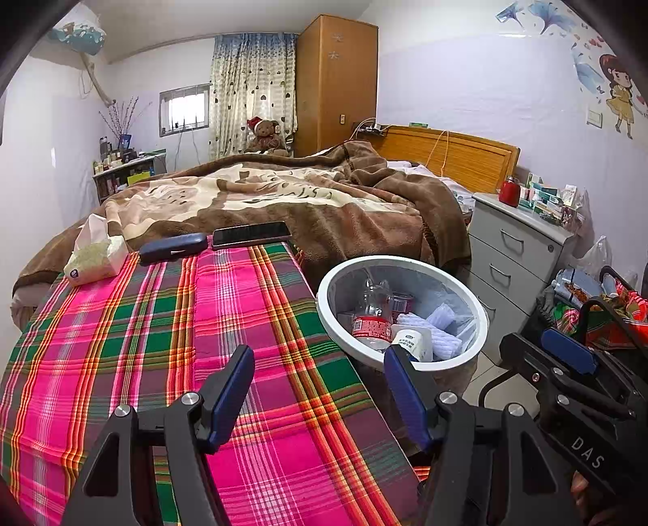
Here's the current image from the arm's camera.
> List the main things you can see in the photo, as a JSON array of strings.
["bed", "brown blanket", "plaid cloth", "pack of tissues", "smartphone", "dark case", "trash bin", "plastic bottle", "nightstand", "wardrobe", "curtain", "window", "teddy bear", "wall stickers", "black grippers"]
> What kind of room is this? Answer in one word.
Bedroom
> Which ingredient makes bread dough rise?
Yeast
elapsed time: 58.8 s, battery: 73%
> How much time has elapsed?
The elapsed time is 58.8 s.
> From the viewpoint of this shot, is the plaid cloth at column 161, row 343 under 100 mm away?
No
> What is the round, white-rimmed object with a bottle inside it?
It is a trash bin with a plastic liner.
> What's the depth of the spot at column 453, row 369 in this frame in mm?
224 mm
